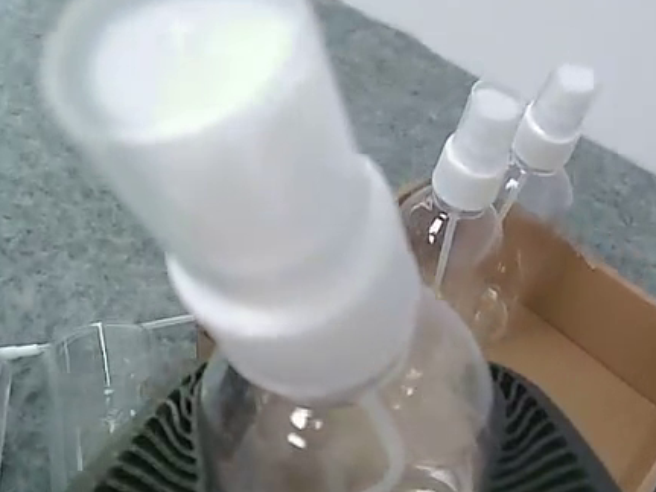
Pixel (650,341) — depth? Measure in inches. 12 in.
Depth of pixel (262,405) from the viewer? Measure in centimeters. 10 cm.
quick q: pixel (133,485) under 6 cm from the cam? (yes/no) No.
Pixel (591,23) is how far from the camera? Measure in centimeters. 41 cm.
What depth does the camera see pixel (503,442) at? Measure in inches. 4 in.
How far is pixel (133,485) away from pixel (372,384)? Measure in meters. 0.03 m.
